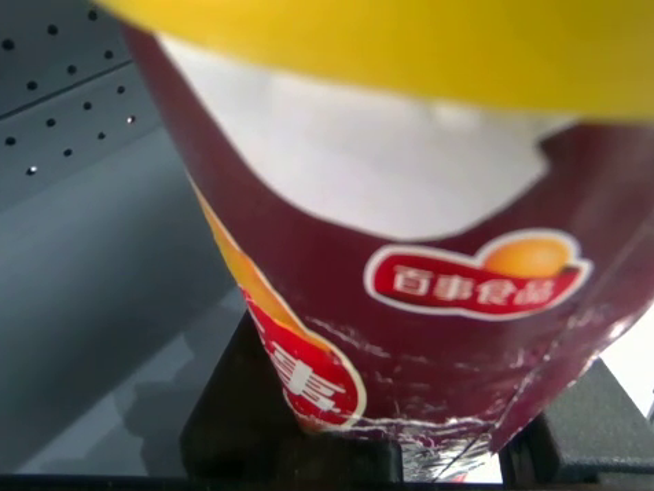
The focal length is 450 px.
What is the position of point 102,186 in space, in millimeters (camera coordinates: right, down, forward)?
(-124, -33, 256)

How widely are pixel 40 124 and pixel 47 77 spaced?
0.076 feet

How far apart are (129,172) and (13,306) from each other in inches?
3.64

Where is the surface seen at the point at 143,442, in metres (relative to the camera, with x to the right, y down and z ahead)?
(-0.078, 0.083, 0.193)

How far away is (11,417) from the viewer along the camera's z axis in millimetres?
190

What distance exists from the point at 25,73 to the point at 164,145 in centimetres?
8.1

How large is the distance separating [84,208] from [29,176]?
2.9 centimetres

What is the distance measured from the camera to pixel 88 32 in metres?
0.222

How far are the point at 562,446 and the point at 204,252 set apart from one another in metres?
0.214

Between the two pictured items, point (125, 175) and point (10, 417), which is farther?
point (125, 175)

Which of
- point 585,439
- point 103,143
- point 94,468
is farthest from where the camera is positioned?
point 103,143

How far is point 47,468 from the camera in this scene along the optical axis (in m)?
0.186

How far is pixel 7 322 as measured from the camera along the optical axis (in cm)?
20.8

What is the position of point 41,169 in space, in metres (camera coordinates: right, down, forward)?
(-0.147, -0.039, 0.239)

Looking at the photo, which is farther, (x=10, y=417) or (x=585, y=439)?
(x=10, y=417)

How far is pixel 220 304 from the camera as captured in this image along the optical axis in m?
0.235

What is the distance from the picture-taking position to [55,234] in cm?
23.5

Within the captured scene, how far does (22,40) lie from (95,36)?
0.033m

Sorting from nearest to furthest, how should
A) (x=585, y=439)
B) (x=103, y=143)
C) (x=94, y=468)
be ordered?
1. (x=585, y=439)
2. (x=94, y=468)
3. (x=103, y=143)

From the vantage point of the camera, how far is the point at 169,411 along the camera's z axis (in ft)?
0.664

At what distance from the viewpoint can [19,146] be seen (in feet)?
0.740

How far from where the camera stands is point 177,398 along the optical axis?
0.207 metres
